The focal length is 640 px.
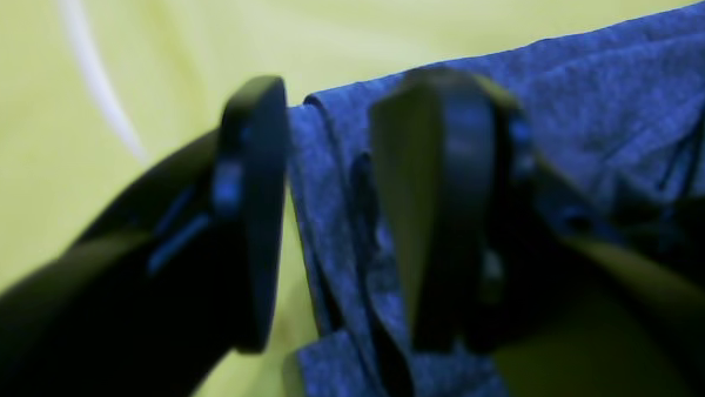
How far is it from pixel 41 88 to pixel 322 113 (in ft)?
0.29

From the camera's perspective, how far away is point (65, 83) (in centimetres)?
19.9

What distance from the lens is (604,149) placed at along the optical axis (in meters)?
0.26

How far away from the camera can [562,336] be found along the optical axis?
0.08m

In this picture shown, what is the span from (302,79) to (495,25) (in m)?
0.09

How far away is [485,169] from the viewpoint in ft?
0.29

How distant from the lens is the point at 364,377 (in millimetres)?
208

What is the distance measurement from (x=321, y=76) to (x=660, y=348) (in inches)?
7.05

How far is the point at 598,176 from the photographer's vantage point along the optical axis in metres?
0.26

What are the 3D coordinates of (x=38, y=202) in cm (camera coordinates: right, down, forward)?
(-9.4, 0.1, 19.4)

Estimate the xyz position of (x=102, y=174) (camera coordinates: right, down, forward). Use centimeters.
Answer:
(-7.7, -0.8, 20.0)

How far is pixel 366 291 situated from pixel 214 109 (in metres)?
0.08

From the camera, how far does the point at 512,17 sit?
258mm

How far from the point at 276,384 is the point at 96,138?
9.7 cm

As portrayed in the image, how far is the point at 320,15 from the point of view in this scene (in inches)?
9.05

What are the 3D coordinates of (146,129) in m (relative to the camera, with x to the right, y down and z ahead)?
(-0.066, -0.022, 0.206)

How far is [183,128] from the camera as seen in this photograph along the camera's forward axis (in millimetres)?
210
